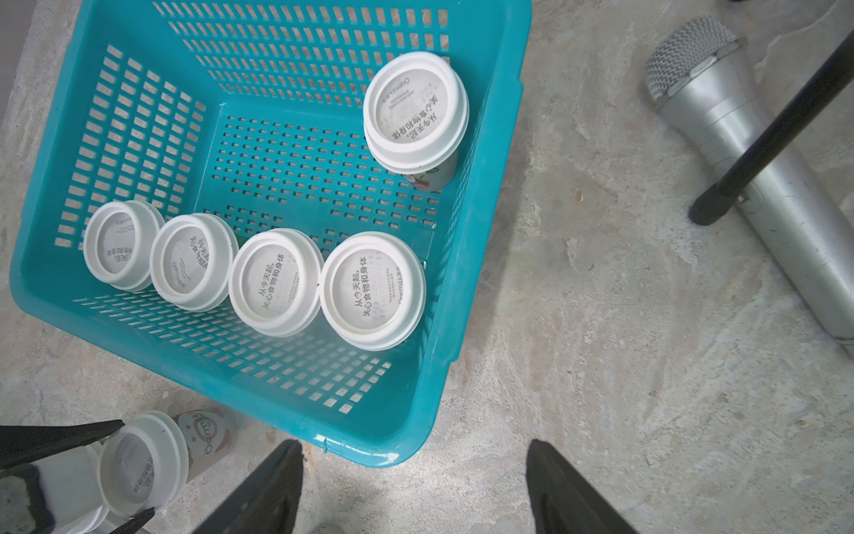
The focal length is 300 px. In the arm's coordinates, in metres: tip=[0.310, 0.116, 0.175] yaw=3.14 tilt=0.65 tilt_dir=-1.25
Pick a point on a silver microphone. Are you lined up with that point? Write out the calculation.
Silver microphone: at (701, 84)
Going straight down, the gripper lands at: (444, 405)
Gap right in the image ~ 0.160 m
Gap up in the image ~ 0.181 m
Image right, in the arm's axes = (cos(yaw), sin(yaw)) = (cos(3.14), sin(3.14)) = (-1.000, 0.002)
Image up, in the arm's axes = (-sin(yaw), cos(yaw)) = (-0.002, -1.000)
Move = gap right * image right + gap up * image up = 0.160 * (-1.000, 0.002) + 0.181 * (-0.002, -1.000) = (-0.160, -0.181) m
Goal = tip + move = (0.310, 0.116) + (-0.160, -0.181) = (0.150, -0.065) m
Distance to move = sqrt((-0.160)**2 + (-0.181)**2) = 0.242 m
Lined up (within 0.02 m)? 0.242 >= 0.02, so no
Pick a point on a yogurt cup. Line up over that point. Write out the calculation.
Yogurt cup: at (416, 99)
Going straight down, the gripper lands at: (444, 405)
Gap right in the image ~ -0.021 m
Gap up in the image ~ 0.183 m
Image right, in the arm's axes = (cos(yaw), sin(yaw)) = (cos(3.14), sin(3.14)) = (-1.000, 0.002)
Image up, in the arm's axes = (-sin(yaw), cos(yaw)) = (-0.002, -1.000)
Move = gap right * image right + gap up * image up = -0.021 * (-1.000, 0.002) + 0.183 * (-0.002, -1.000) = (0.021, -0.183) m
Goal = tip + move = (0.310, 0.116) + (0.021, -0.183) = (0.331, -0.067) m
Distance to move = sqrt(0.021**2 + (-0.183)**2) = 0.184 m
Already lined up (within 0.02 m)? 0.184 >= 0.02, so no
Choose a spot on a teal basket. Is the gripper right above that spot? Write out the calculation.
Teal basket: at (206, 112)
Going straight down, the gripper lands at: (444, 405)
Gap right in the image ~ -0.270 m
Gap up in the image ~ 0.255 m
Image right, in the arm's axes = (cos(yaw), sin(yaw)) = (cos(3.14), sin(3.14)) = (-1.000, 0.002)
Image up, in the arm's axes = (-sin(yaw), cos(yaw)) = (-0.002, -1.000)
Move = gap right * image right + gap up * image up = -0.270 * (-1.000, 0.002) + 0.255 * (-0.002, -1.000) = (0.269, -0.256) m
Goal = tip + move = (0.310, 0.116) + (0.269, -0.256) = (0.579, -0.140) m
Distance to move = sqrt(0.269**2 + (-0.256)**2) = 0.371 m
Lined up (within 0.02 m)? 0.371 >= 0.02, so no
